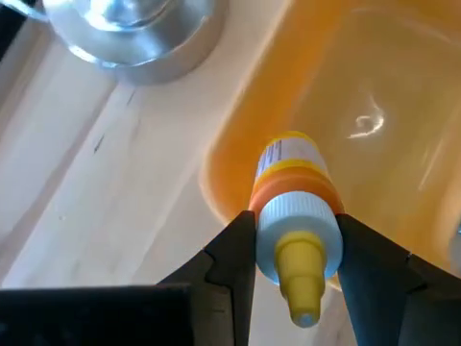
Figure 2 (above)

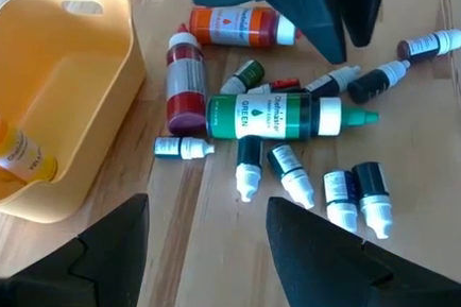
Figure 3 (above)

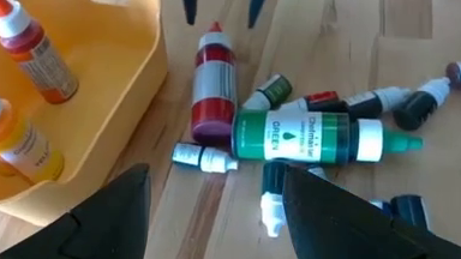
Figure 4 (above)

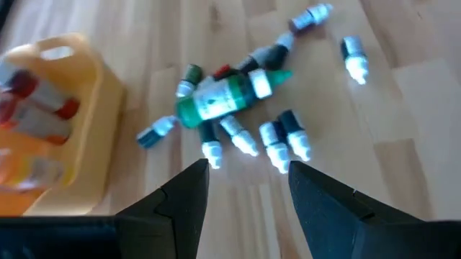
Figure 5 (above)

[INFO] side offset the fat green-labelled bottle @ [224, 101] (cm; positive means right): -1.9
